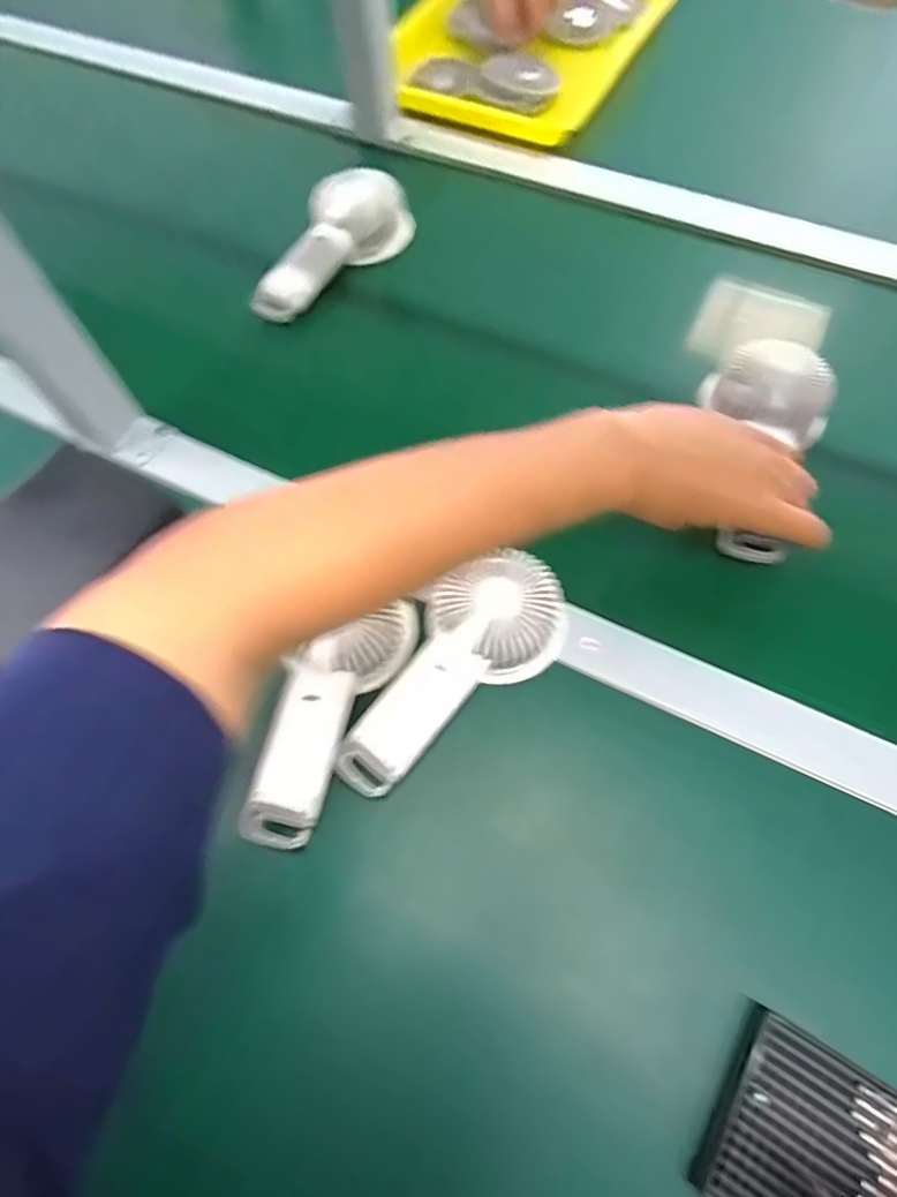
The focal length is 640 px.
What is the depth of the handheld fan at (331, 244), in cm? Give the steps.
Opposite edges: (250, 302), (408, 203)
Actual size ≈ 17.4 cm
Apparent size = √((408 − 250)² + (302 − 203)²) = 186 px
Distance from the camera = focal length × actual size ÷ apparent size = 640 × 17.4 ÷ 186 = 59.9 cm
